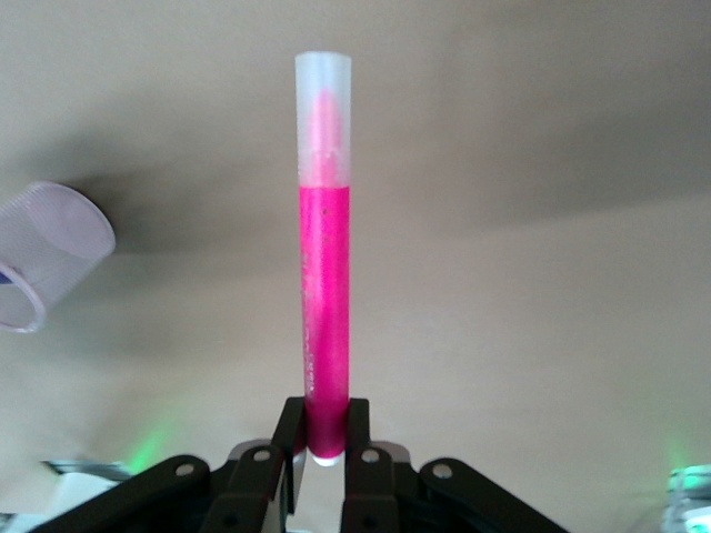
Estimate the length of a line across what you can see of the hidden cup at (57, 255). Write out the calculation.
Real size ≈ 10.1 cm
Endpoints: (57, 183), (57, 302)
Apparent size = 302 − 183 = 119 px
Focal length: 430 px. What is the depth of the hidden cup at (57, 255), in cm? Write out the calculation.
Distance from the camera = focal length × real size / apparent size = 430 × 10.1 / 119 = 36.5 cm
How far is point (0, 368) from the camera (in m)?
0.598
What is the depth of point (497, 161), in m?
0.287
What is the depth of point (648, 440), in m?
0.447
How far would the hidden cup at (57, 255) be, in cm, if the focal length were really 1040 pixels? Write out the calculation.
Distance from the camera = focal length × real size / apparent size = 1040 × 10.1 / 119 = 88.3 cm
